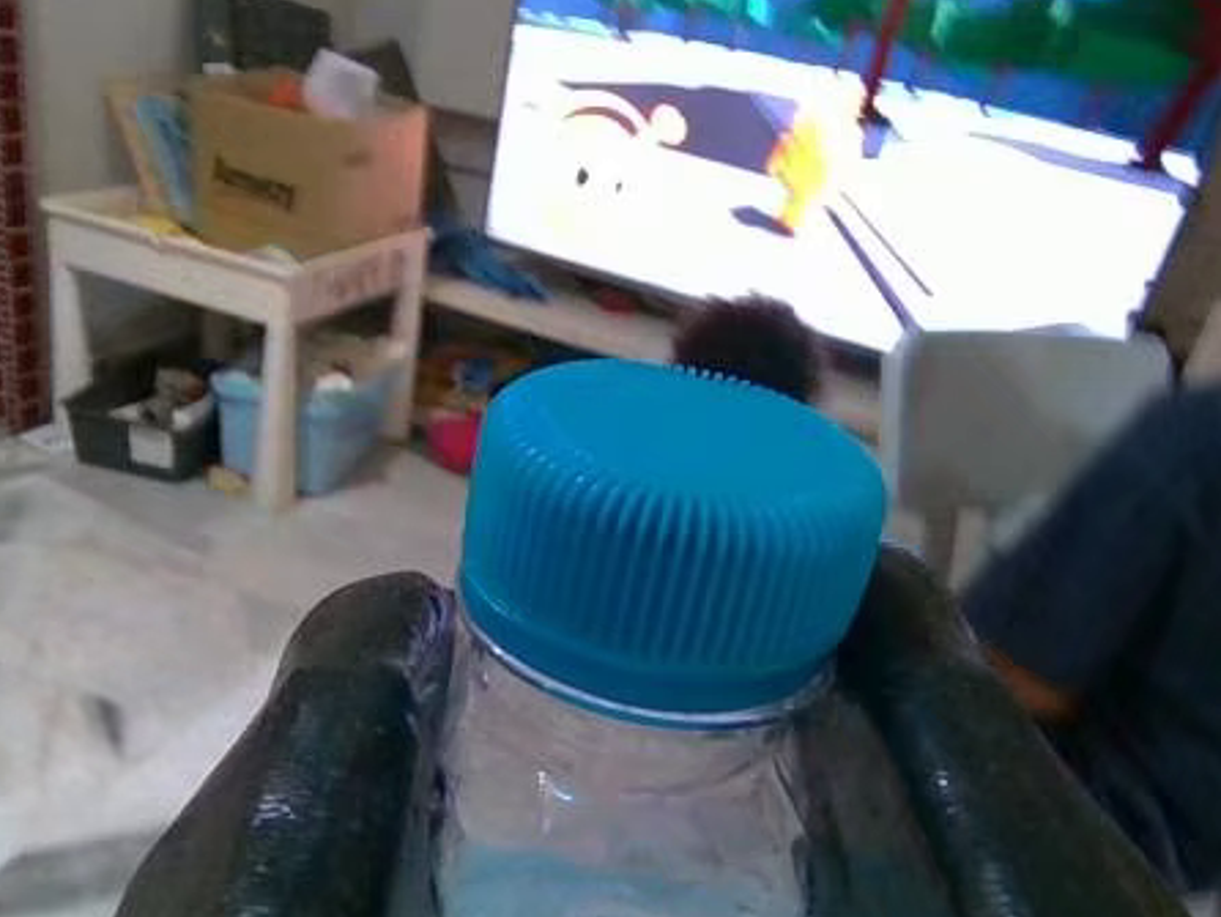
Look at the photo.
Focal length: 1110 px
From this photo, how wide is the blue cap at column 674, row 529? 1.1 inches
Give the depth of the blue cap at column 674, row 529 relative to the camera. 2.6 inches
